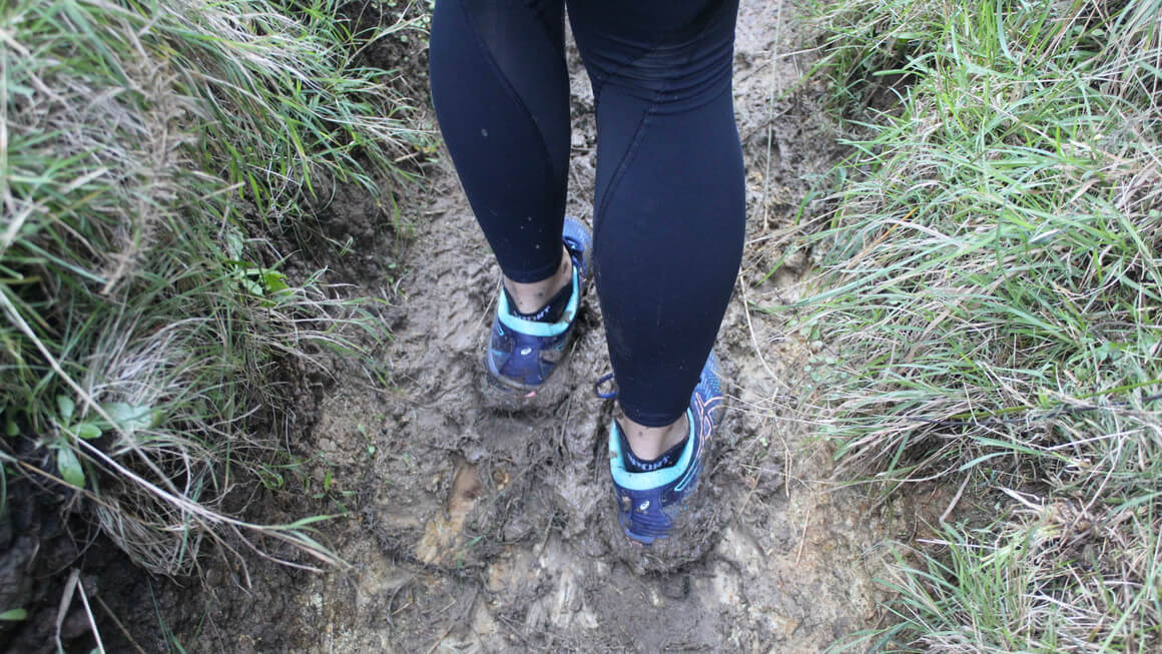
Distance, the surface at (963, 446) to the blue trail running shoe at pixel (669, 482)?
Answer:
303 millimeters
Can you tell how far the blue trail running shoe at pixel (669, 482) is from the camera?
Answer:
884 millimeters
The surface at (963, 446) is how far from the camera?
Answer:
819 millimeters
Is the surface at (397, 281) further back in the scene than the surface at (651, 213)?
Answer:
Yes
